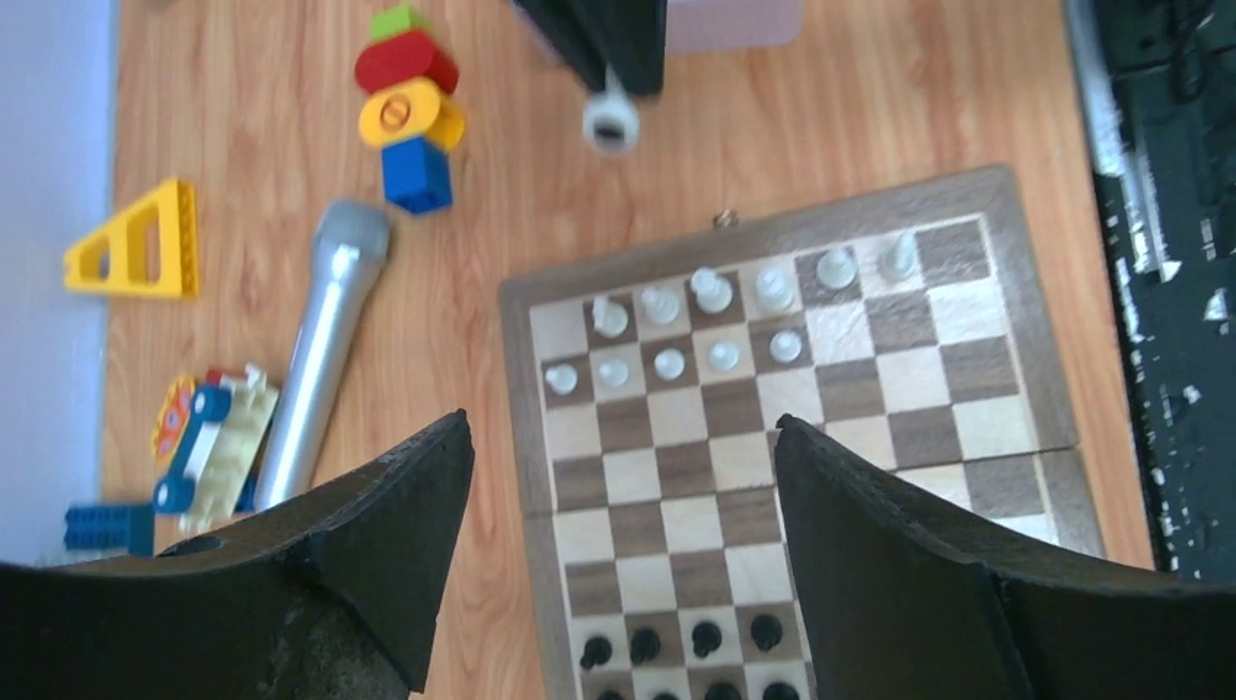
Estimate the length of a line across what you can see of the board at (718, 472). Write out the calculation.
True size ~ 28.7 cm
Endpoints: (525, 517), (1065, 394)
Size in the image = sqrt((1065 - 525)**2 + (517 - 394)**2) = 554 px
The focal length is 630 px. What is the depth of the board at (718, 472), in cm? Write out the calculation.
Distance = focal length * true size / size in the image = 630 * 28.7 / 554 = 32.6 cm
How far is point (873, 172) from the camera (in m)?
0.357
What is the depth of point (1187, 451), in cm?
30.2
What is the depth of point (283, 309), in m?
0.467
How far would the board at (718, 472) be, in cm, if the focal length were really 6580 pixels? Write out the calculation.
Distance = focal length * true size / size in the image = 6580 * 28.7 / 554 = 340.9 cm
